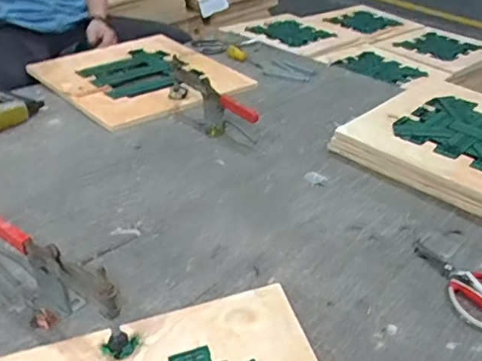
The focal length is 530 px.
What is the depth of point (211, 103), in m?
1.120
